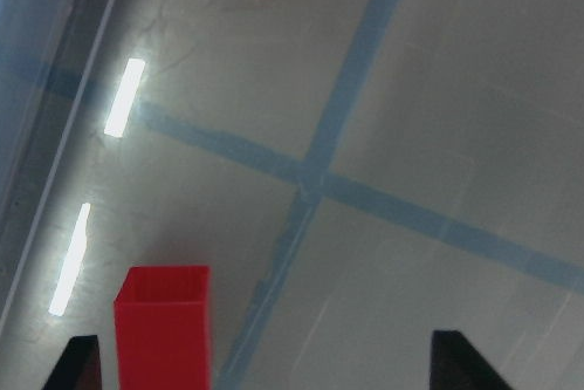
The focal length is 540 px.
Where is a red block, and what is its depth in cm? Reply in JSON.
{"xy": [163, 329], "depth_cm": 17.6}
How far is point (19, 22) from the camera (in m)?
0.17
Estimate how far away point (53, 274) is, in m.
0.21
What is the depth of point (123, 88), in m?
0.20
